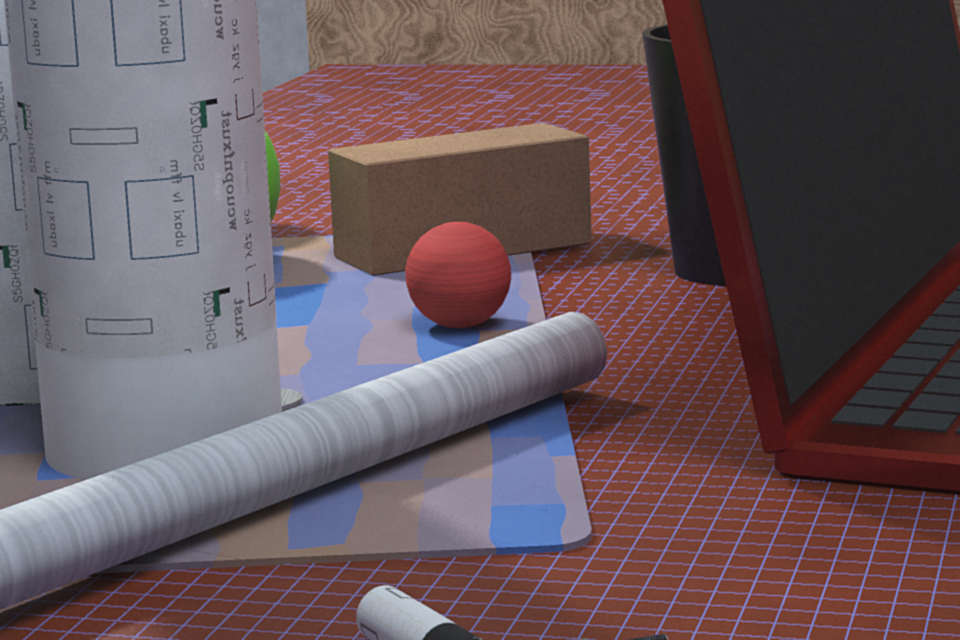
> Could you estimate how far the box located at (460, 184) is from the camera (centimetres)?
96.3 centimetres
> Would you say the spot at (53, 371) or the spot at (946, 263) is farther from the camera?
the spot at (946, 263)
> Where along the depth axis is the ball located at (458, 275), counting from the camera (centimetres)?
84.5 centimetres
